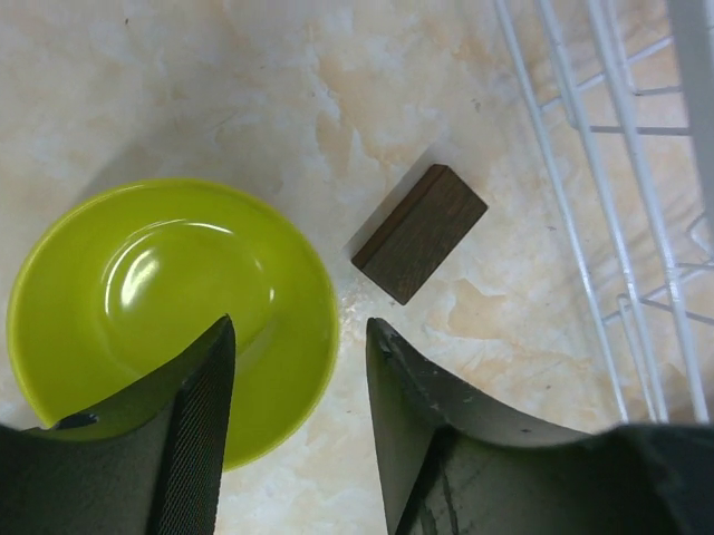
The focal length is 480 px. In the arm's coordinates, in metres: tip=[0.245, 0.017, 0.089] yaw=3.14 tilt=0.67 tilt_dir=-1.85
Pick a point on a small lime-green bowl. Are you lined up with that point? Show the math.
Small lime-green bowl: at (173, 253)
Spot straight below the gripper: (273, 284)
Error right in the image: about -0.040 m
Error up in the image: about 0.013 m
Image right, in the arm's axes = (cos(yaw), sin(yaw)) = (cos(3.14), sin(3.14)) = (-1.000, 0.002)
Image up, in the arm's axes = (-sin(yaw), cos(yaw)) = (-0.002, -1.000)
Move = error right * image right + error up * image up = -0.040 * (-1.000, 0.002) + 0.013 * (-0.002, -1.000) = (0.040, -0.013) m
Goal = tip + move = (0.245, 0.017) + (0.040, -0.013) = (0.285, 0.004) m
Length of the move = sqrt(0.040^2 + (-0.013)^2) = 0.042 m
Lined up (within 0.02 m)? 0.042 >= 0.02, so no
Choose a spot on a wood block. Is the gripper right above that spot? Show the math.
Wood block: at (440, 211)
Spot straight below the gripper: (273, 284)
Error right in the image: about 0.075 m
Error up in the image: about 0.028 m
Image right, in the arm's axes = (cos(yaw), sin(yaw)) = (cos(3.14), sin(3.14)) = (-1.000, 0.002)
Image up, in the arm's axes = (-sin(yaw), cos(yaw)) = (-0.002, -1.000)
Move = error right * image right + error up * image up = 0.075 * (-1.000, 0.002) + 0.028 * (-0.002, -1.000) = (-0.075, -0.028) m
Goal = tip + move = (0.245, 0.017) + (-0.075, -0.028) = (0.170, -0.011) m
Length of the move = sqrt((-0.075)^2 + (-0.028)^2) = 0.080 m
Lined up (within 0.02 m)? 0.080 >= 0.02, so no
